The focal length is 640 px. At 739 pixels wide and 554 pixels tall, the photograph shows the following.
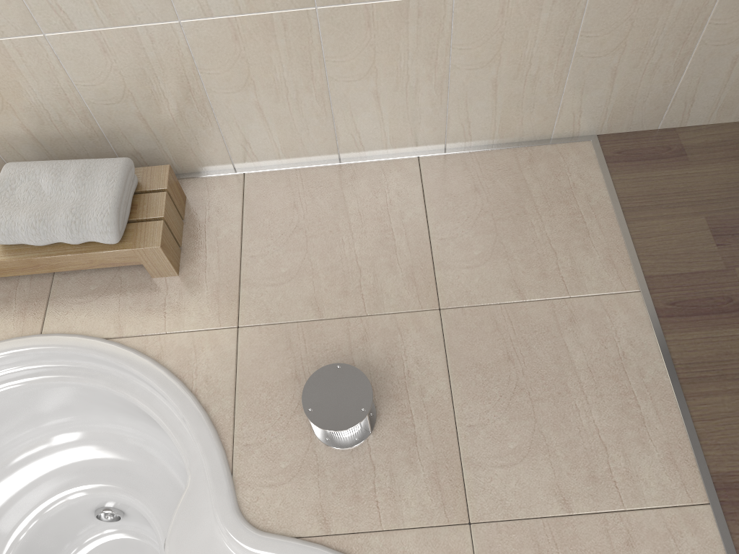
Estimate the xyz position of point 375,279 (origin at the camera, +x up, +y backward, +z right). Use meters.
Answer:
(-0.01, -1.62, 0.02)

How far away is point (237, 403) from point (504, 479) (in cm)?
62

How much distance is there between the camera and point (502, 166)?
70.2 inches

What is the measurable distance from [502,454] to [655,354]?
0.43 metres

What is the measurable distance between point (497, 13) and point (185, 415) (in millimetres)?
1154

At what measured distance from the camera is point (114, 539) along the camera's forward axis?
6.42 feet

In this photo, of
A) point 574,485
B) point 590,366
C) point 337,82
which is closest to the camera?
point 574,485

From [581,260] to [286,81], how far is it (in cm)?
86

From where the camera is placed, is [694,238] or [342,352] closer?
[342,352]

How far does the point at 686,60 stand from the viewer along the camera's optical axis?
161 cm

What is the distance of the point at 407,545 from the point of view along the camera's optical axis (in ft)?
4.27

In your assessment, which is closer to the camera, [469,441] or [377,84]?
[469,441]

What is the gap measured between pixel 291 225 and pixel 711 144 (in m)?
1.18

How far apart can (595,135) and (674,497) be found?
99 centimetres

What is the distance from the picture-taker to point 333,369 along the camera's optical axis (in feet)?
4.48

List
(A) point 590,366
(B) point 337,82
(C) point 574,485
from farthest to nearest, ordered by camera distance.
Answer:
(B) point 337,82
(A) point 590,366
(C) point 574,485

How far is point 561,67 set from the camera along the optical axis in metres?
1.60

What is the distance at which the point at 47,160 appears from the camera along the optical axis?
1757 mm

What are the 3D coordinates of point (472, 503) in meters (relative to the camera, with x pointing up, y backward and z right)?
(-0.47, -1.34, 0.21)

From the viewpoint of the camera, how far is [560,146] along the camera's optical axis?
181 cm

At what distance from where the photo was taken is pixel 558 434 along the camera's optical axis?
140 centimetres

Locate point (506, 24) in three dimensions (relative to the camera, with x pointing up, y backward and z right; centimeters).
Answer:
(58, -147, 31)

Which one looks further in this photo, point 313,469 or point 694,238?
point 694,238
